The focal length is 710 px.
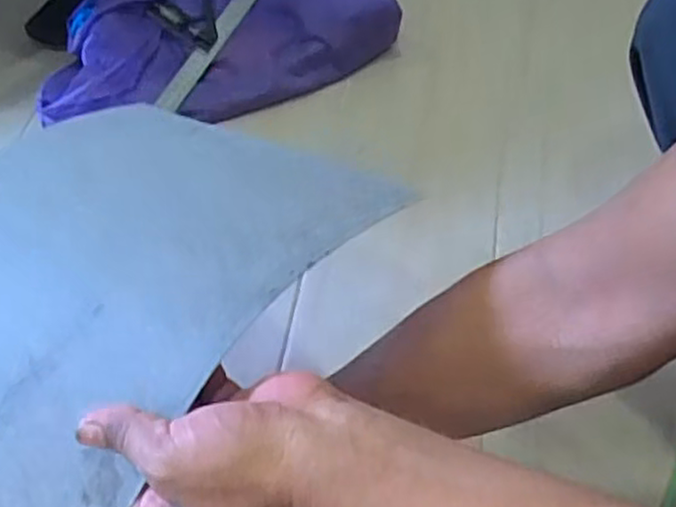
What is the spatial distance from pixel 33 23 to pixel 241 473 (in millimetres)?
875

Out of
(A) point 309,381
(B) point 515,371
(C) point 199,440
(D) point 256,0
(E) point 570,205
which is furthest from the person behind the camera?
(D) point 256,0

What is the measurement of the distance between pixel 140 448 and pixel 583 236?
0.238 meters

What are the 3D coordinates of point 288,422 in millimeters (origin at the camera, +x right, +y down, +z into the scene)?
(-23, 75, 317)

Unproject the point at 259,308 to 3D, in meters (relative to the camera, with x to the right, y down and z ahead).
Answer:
(-0.041, 0.028, 0.358)

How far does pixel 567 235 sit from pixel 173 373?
21.3 centimetres

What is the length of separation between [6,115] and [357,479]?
78.8 centimetres

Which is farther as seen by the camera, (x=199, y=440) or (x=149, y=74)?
(x=149, y=74)

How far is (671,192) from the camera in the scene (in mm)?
313

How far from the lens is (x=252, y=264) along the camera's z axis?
38.6 centimetres

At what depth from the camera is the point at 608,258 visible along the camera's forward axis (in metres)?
0.348

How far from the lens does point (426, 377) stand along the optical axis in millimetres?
420

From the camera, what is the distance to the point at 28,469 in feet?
1.260

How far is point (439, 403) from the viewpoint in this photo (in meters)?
0.416

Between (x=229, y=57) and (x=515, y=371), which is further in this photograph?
(x=229, y=57)

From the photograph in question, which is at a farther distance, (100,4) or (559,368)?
(100,4)

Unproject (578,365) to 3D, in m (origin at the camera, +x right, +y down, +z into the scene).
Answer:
(0.118, 0.055, 0.370)

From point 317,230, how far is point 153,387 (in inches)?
4.74

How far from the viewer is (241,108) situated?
885mm

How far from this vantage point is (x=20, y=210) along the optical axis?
0.509m

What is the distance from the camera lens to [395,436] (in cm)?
32.1

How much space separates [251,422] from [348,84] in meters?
0.685

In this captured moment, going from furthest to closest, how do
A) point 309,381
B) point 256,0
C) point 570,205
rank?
1. point 256,0
2. point 570,205
3. point 309,381
